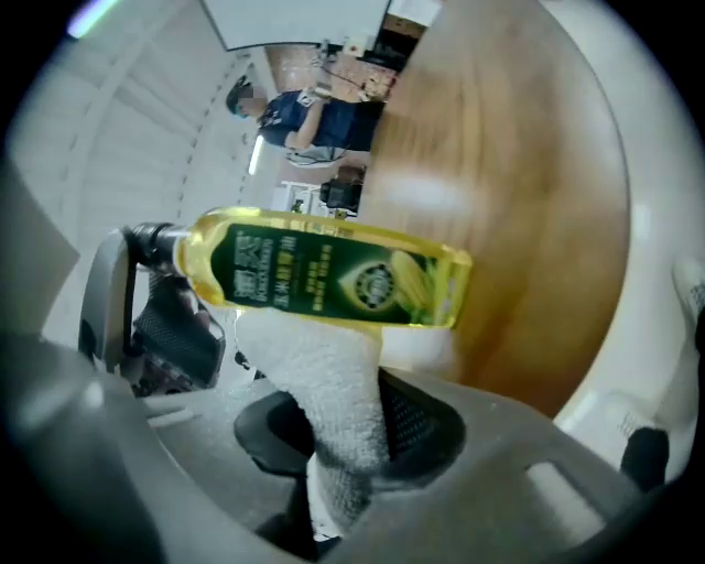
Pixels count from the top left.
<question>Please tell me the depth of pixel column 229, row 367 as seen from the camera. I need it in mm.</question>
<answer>2828 mm</answer>
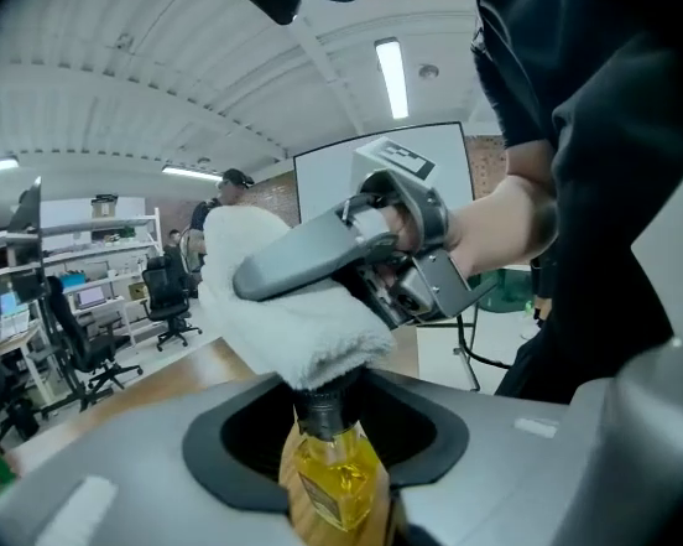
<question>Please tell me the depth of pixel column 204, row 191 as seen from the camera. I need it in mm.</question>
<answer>3587 mm</answer>
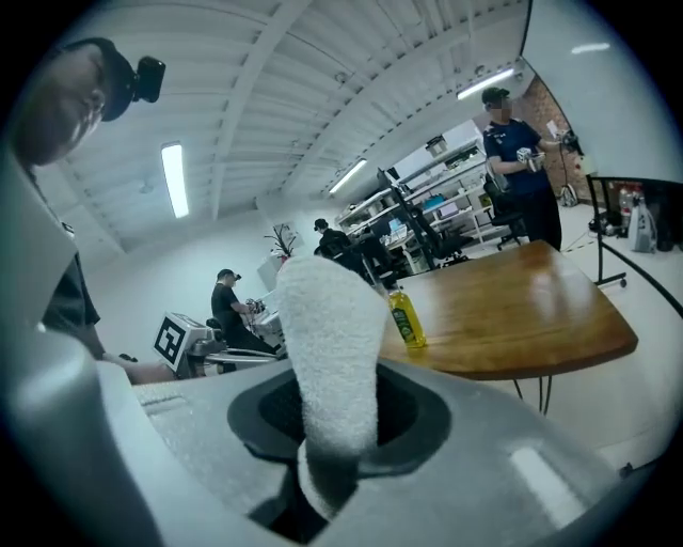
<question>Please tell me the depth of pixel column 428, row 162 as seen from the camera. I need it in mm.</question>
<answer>2604 mm</answer>
